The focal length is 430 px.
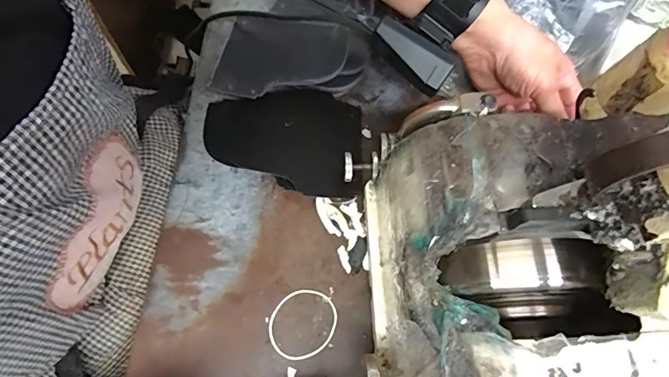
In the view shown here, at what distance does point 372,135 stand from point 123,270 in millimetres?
242

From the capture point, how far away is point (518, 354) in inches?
8.36

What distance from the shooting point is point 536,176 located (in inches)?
9.62

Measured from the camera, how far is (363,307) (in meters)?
0.352

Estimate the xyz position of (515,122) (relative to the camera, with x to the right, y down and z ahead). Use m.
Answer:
(0.108, -0.039, 0.257)

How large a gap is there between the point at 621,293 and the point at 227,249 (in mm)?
277

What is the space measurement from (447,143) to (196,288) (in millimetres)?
228

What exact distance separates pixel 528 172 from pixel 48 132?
0.827ft

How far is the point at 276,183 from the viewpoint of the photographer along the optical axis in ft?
1.268

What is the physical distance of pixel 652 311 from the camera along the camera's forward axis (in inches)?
7.66

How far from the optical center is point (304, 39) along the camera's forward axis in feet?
1.348

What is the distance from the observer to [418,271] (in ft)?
0.826

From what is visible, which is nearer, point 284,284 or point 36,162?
point 36,162

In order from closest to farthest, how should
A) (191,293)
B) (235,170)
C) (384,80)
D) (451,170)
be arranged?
(451,170), (191,293), (235,170), (384,80)

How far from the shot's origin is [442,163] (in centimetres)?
26.1

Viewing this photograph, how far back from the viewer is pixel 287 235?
1.218 ft

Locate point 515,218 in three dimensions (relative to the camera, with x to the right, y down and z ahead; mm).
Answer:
(96, 16, 227)

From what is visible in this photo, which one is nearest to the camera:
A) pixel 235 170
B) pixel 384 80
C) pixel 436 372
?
pixel 436 372

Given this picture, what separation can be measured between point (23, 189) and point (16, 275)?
0.144 ft

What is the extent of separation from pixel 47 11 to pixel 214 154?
0.617 ft

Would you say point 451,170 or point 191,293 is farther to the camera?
point 191,293

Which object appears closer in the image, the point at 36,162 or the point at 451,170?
the point at 36,162

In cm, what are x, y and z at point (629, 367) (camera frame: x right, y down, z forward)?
(14.6, 8.8, 21.2)
